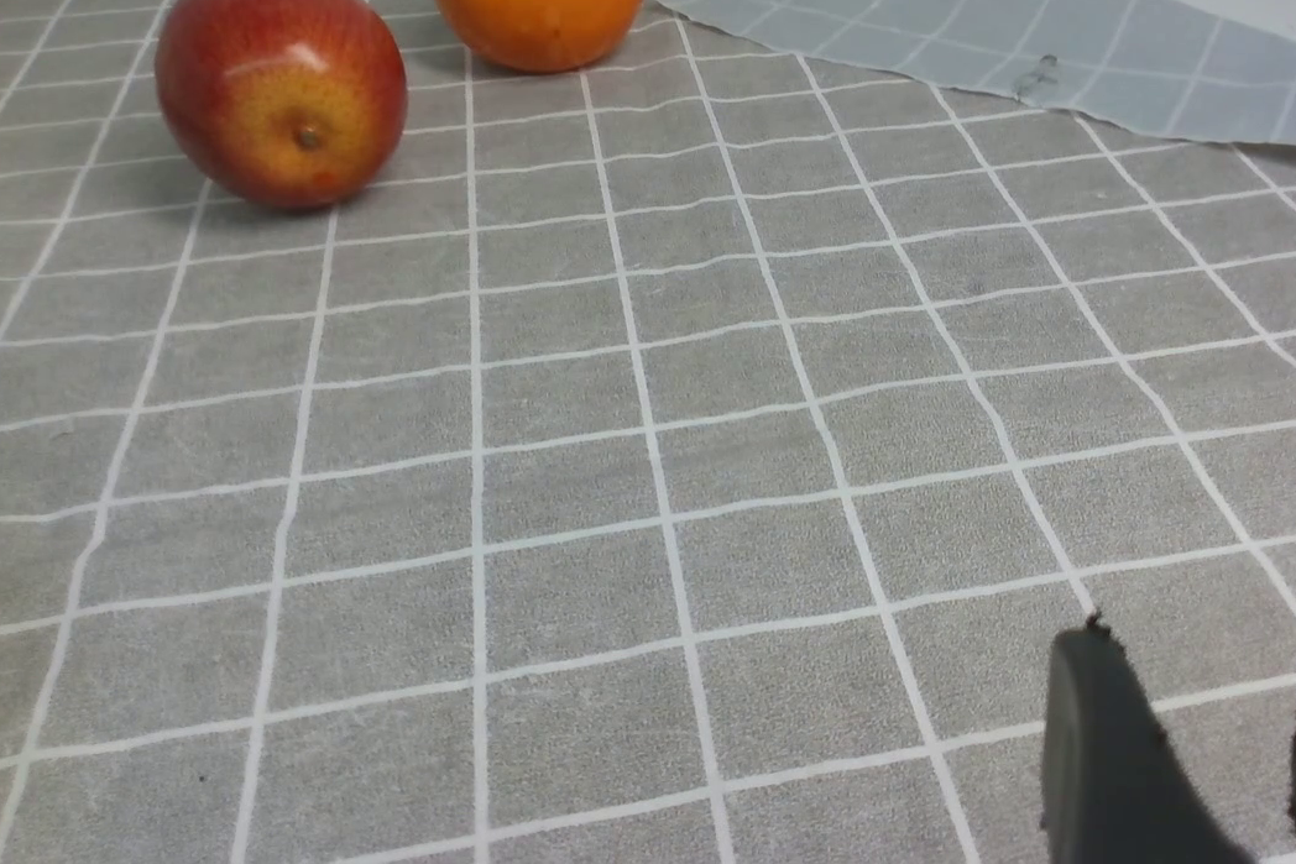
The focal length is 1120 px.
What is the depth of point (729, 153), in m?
0.43
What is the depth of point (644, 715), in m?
0.25
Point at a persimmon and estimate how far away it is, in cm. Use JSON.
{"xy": [539, 17], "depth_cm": 45.4}
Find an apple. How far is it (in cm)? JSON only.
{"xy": [282, 92], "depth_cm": 36.0}
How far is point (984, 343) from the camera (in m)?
0.34
